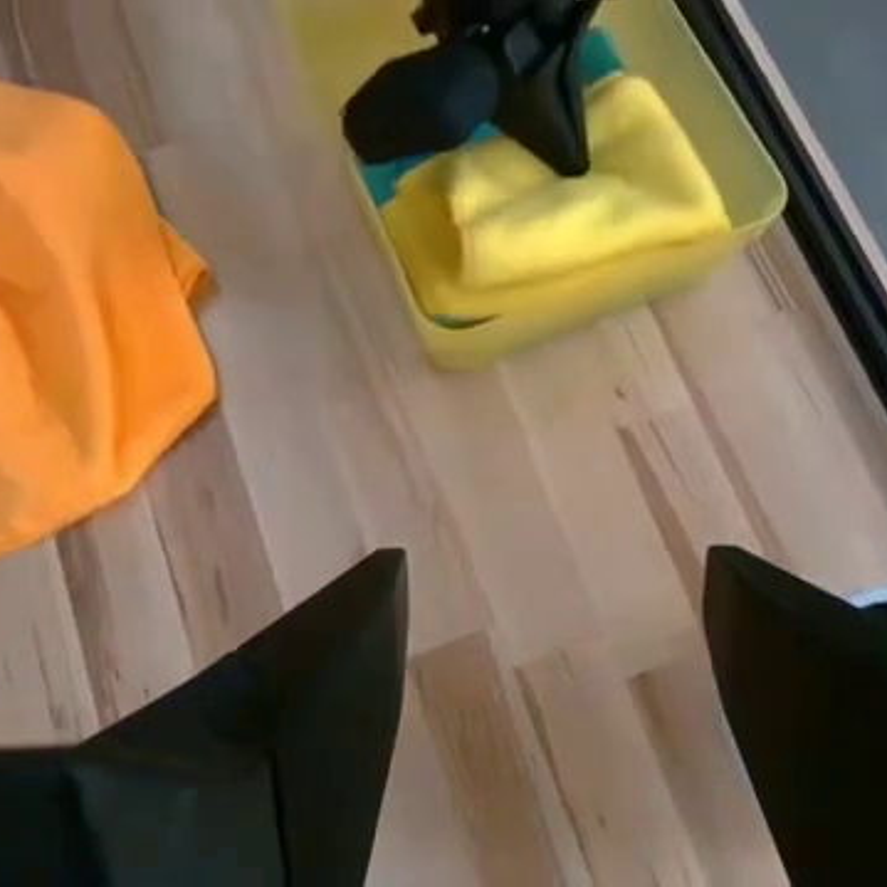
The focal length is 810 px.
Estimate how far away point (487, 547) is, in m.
0.380
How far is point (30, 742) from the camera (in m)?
0.339
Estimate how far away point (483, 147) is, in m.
0.381
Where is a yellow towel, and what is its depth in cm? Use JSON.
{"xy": [505, 228], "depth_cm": 36.6}
